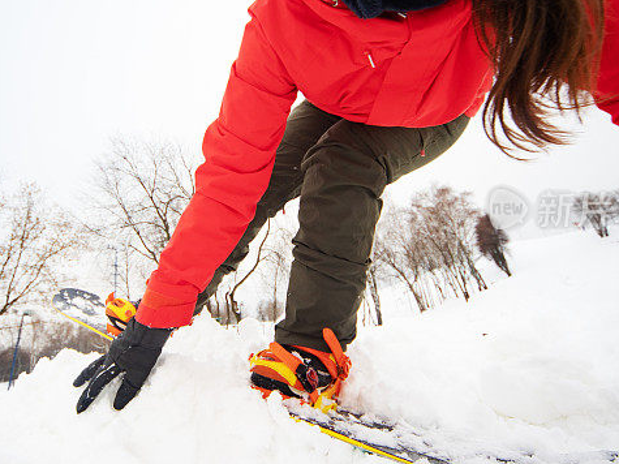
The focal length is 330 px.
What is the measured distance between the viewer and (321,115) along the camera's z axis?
183cm

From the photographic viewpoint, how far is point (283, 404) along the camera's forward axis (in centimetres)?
111

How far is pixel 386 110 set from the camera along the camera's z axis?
1261 mm

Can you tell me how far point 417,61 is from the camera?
1105mm

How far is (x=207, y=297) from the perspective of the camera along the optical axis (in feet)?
5.91

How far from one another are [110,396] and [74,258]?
1169 cm

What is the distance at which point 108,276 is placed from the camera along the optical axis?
1153cm

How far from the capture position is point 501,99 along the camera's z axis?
3.44ft

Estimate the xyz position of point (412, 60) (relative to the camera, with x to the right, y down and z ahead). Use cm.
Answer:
(31, -55, 110)

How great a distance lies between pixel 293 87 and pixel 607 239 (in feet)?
134

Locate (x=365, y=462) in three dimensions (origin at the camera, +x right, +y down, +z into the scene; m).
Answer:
(0.12, 0.59, 0.94)

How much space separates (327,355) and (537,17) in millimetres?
1220

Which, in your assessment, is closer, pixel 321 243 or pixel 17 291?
pixel 321 243

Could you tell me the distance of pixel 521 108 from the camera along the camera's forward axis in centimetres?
106

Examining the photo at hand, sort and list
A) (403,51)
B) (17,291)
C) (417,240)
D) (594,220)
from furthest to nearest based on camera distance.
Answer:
1. (594,220)
2. (417,240)
3. (17,291)
4. (403,51)

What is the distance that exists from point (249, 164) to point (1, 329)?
40.2 ft

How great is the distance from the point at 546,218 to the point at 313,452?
3484cm

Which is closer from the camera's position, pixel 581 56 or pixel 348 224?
pixel 581 56

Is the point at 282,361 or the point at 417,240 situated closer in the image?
the point at 282,361

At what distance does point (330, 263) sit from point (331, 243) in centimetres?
8

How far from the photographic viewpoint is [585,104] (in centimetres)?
111

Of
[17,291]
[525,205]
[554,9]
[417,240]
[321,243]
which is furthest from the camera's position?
[525,205]

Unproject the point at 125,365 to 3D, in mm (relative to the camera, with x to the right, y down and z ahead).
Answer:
(-714, 505, 1195)
